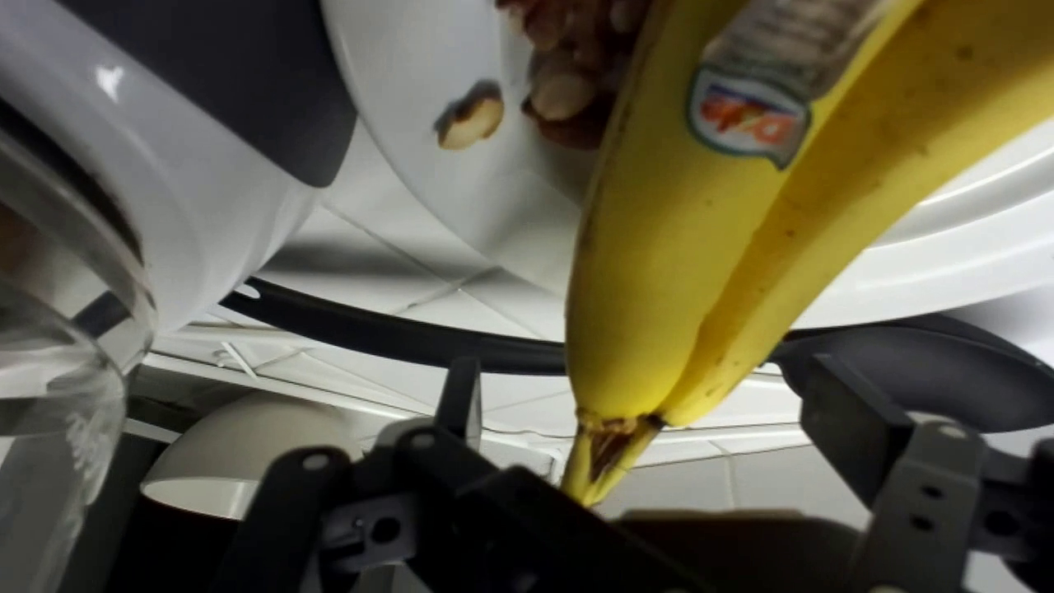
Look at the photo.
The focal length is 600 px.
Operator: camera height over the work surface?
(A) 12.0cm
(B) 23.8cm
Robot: A
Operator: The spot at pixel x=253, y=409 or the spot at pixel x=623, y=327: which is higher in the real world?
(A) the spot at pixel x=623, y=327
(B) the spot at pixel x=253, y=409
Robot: A
